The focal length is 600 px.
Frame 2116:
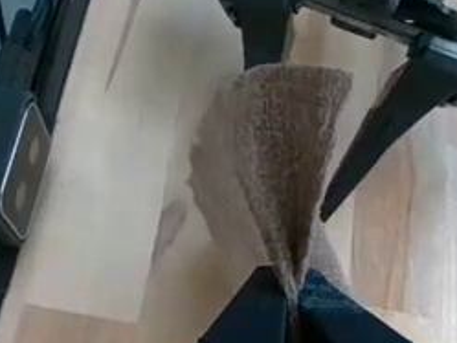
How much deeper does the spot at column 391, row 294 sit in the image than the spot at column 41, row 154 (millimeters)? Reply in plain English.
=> It's 34 millimetres farther away.
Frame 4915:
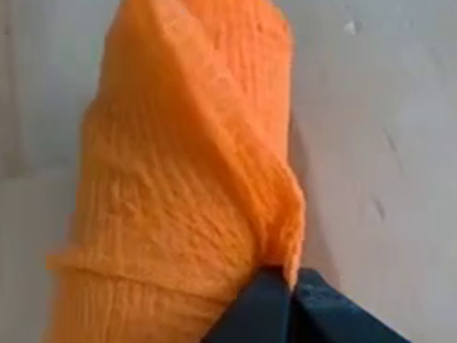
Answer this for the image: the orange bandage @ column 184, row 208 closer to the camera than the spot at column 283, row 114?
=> Yes
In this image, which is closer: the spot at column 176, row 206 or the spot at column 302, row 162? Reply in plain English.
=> The spot at column 176, row 206 is nearer.
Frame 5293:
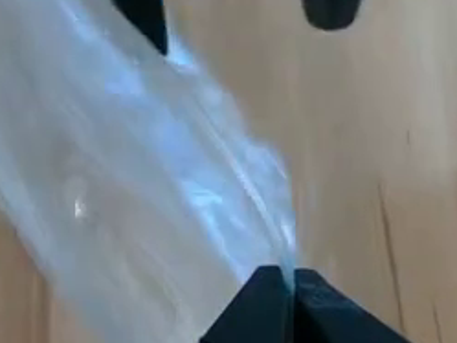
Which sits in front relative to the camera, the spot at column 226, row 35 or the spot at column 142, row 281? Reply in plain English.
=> The closer one is the spot at column 142, row 281.
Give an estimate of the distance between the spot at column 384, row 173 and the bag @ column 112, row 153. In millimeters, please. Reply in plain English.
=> Estimated: 125 millimetres.
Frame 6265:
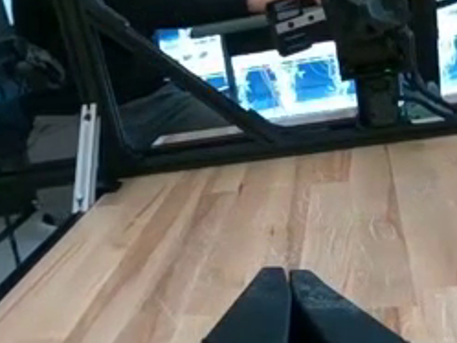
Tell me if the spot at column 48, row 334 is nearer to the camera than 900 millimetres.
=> Yes
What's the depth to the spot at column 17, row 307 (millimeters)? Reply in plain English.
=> It's about 519 millimetres away.
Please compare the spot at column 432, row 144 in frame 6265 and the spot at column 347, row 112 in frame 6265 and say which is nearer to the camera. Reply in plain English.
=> The closer one is the spot at column 432, row 144 in frame 6265.
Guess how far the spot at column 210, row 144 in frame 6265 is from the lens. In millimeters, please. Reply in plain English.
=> 822 millimetres or so.
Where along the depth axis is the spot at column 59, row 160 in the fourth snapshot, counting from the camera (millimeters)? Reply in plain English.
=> The camera is 872 millimetres from the spot at column 59, row 160 in the fourth snapshot.
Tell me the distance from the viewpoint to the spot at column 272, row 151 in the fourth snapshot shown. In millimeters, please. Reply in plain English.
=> 766 millimetres, roughly.
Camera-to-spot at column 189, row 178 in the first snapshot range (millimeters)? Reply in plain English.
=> The camera is 259 millimetres from the spot at column 189, row 178 in the first snapshot.
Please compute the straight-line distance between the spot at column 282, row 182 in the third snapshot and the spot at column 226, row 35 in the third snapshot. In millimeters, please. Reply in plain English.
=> I'd say 70 millimetres.
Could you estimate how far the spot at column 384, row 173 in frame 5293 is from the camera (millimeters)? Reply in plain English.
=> About 276 millimetres from the camera.
